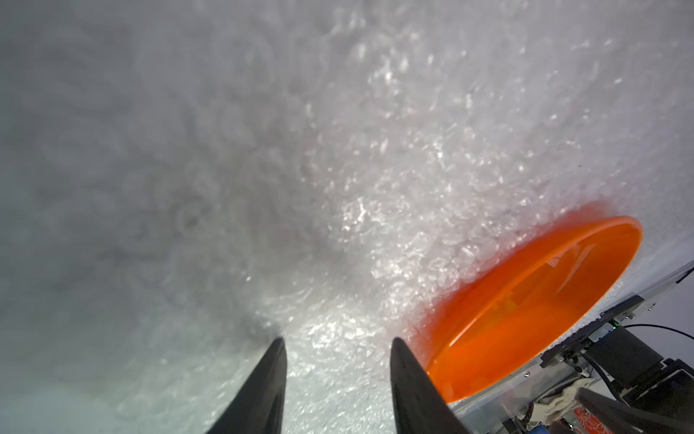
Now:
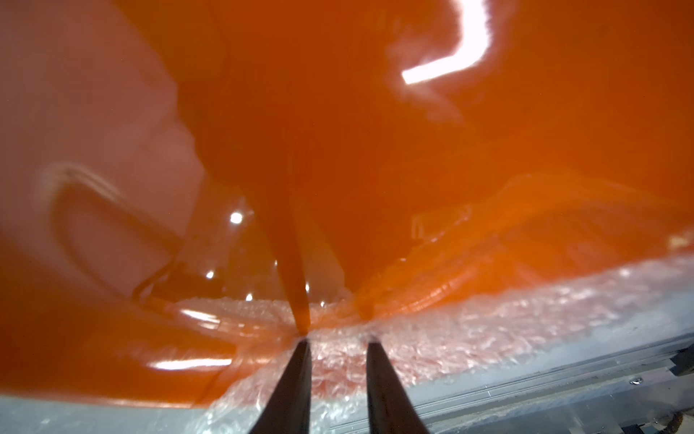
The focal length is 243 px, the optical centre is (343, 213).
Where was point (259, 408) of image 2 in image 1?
[364, 418]
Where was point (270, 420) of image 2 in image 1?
on the gripper
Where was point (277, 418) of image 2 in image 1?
on the gripper
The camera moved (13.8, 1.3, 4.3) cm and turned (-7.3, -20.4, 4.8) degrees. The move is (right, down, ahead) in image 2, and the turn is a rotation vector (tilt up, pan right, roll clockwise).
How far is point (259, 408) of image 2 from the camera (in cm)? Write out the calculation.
Match in image 1: (364, 418)
Lens distortion: small, but non-square pixels can throw off triangulation
Estimated depth ≈ 13.5 cm
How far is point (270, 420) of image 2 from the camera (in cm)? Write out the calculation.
Match in image 1: it moves with the camera, so can't triangulate
Estimated depth ≈ 5.9 cm
